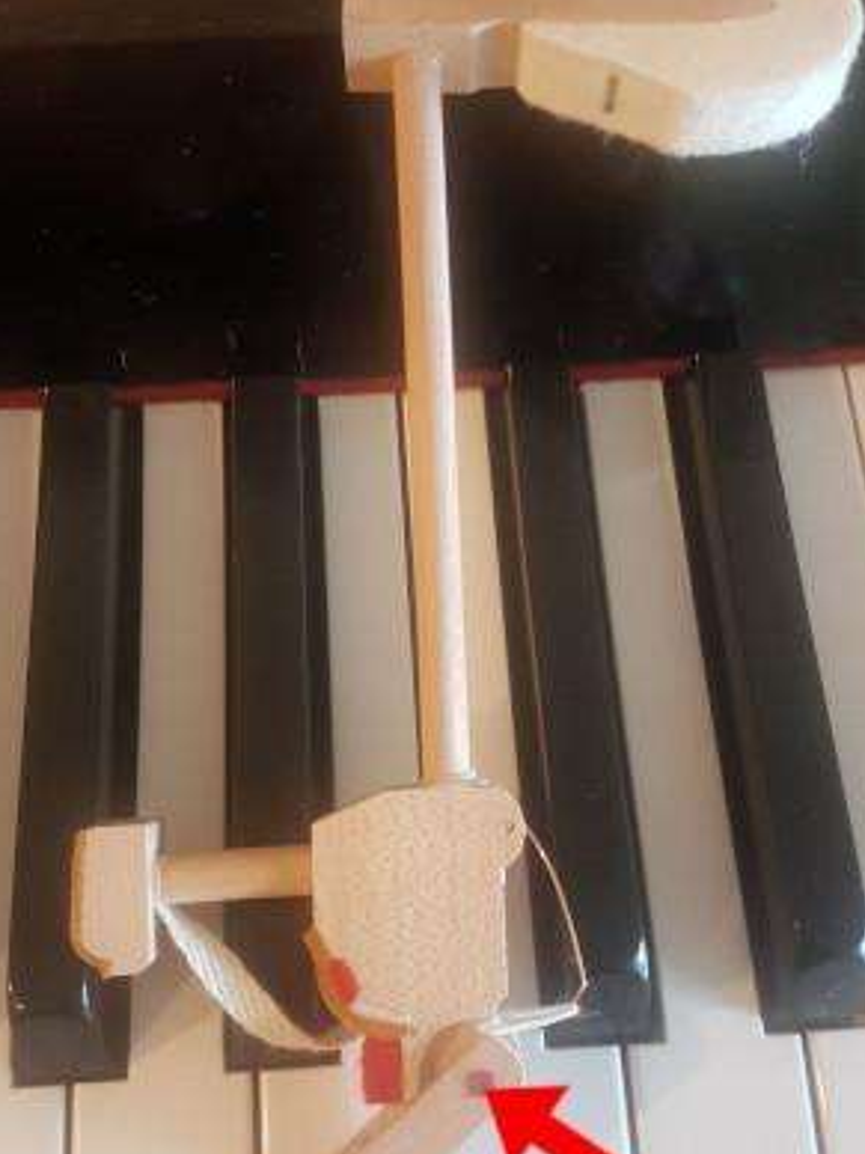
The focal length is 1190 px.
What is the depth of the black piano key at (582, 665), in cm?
16.4
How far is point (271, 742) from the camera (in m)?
0.157
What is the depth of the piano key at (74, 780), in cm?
16.1
